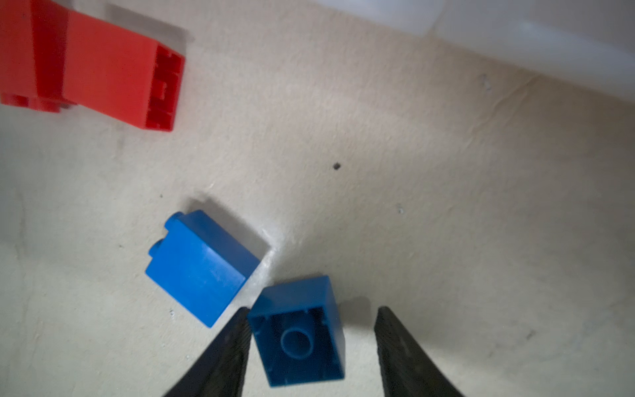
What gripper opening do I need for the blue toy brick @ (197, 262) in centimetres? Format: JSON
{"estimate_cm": 3.8}
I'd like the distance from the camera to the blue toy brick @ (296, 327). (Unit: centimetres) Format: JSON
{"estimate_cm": 8.8}
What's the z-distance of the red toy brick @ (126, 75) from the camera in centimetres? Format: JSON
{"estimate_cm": 8.6}
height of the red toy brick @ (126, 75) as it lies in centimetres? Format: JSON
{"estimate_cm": 1.5}
